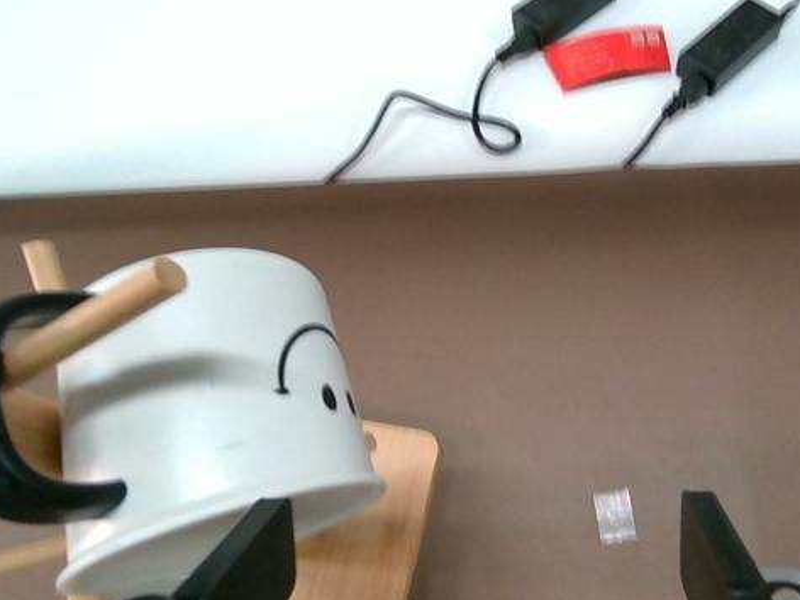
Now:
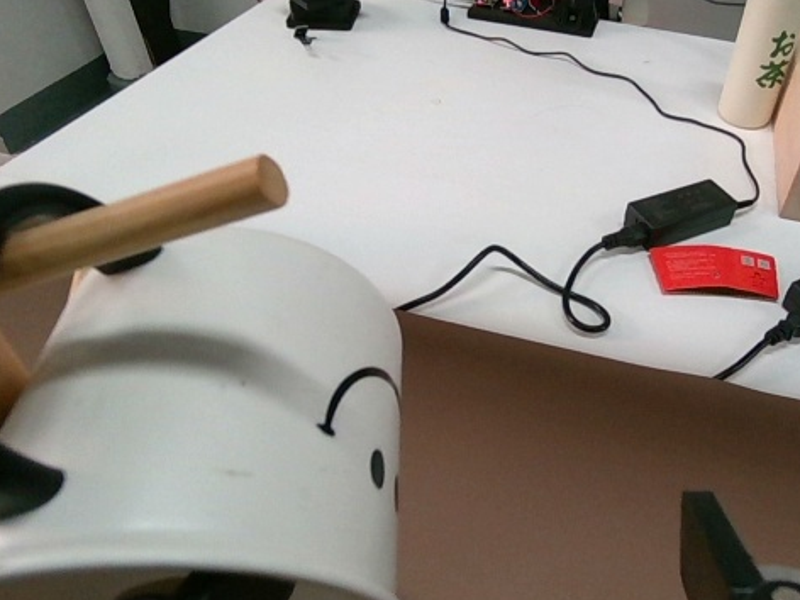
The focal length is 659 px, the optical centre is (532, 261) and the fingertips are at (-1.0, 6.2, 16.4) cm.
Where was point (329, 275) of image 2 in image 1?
[241, 268]
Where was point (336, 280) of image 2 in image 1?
[249, 275]
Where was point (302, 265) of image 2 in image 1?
[217, 271]
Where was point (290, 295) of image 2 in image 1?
[218, 302]
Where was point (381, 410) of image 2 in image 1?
[318, 355]
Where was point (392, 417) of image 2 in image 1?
[329, 354]
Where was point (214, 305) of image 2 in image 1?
[167, 333]
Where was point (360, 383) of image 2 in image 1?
[296, 344]
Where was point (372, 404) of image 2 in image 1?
[310, 354]
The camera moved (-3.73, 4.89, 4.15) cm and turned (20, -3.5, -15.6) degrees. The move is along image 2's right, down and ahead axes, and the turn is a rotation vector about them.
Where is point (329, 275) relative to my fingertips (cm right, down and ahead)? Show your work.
In image 1: (241, 268)
Lens distortion: small
With the camera's turn undone = (241, 268) rotated by (-20, 3.5, 15.6) degrees = (253, 425)
Parallax in y = 425 - 275 = 150 px
Pixels from centre = 425 - 261 = 164 px
Depth = (focal length * move down - pixels from centre * move ahead) / parallax = (659 * 4.89 - 164 * 4.15) / 150 = (3222.51 - 680.6) / 150 = 2541.91 / 150 = 16.9 cm
Right of the camera = (x - centre x) * depth / focal length = (329 - 532) * 16.9 / 659 = -5.2 cm
Down from the camera = (y - centre y) * depth / focal length = (275 - 261) * 16.9 / 659 = 0.4 cm
From the fingertips = (right, down, depth) - fingertips = (-5.2, 0.4, 16.9) - (-1.0, 6.2, 16.4) = (-4.2, -5.8, 0.5) cm
Would closing now pinch that exact spot? no
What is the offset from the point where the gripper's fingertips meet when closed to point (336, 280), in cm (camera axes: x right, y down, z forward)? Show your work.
In image 1: (249, 275)
Lens distortion: small
With the camera's turn undone = (249, 275) rotated by (-20, 3.5, 15.6) degrees = (258, 434)
Parallax in y = 434 - 280 = 154 px
Pixels from centre = 434 - 261 = 173 px
Depth = (focal length * move down - pixels from centre * move ahead) / parallax = (659 * 4.89 - 173 * 4.15) / 154 = (3222.51 - 717.95) / 154 = 2504.56 / 154 = 16.3 cm
Right of the camera = (x - centre x) * depth / focal length = (336 - 532) * 16.3 / 659 = -4.8 cm
Down from the camera = (y - centre y) * depth / focal length = (280 - 261) * 16.3 / 659 = 0.5 cm
From the fingertips = (right, down, depth) - fingertips = (-4.8, 0.5, 16.3) - (-1.0, 6.2, 16.4) = (-3.8, -5.7, -0.1) cm
Would closing now pinch that exact spot? no
